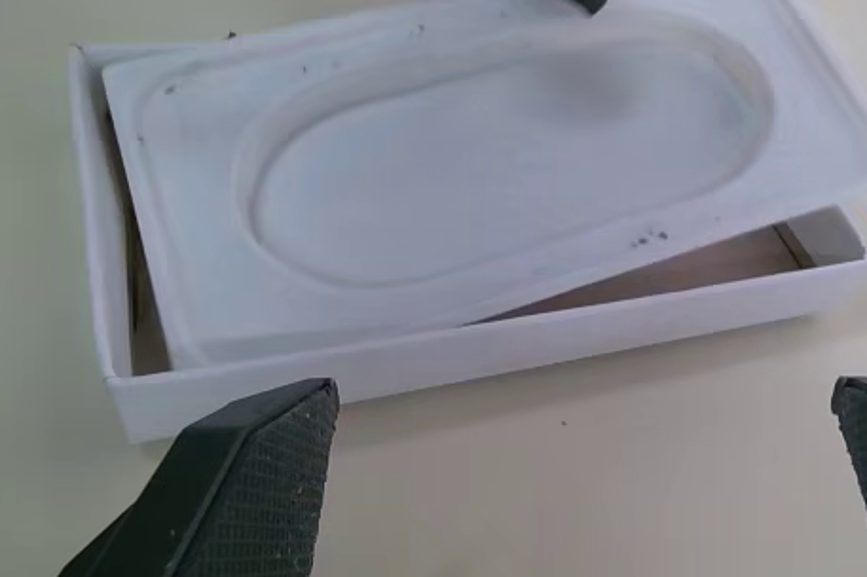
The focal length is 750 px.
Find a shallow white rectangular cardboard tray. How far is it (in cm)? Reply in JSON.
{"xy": [444, 162], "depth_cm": 17.9}
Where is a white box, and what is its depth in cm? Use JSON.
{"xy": [634, 310], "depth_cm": 17.2}
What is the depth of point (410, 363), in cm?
15.8
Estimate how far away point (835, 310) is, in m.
0.214
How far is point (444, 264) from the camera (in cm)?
16.4
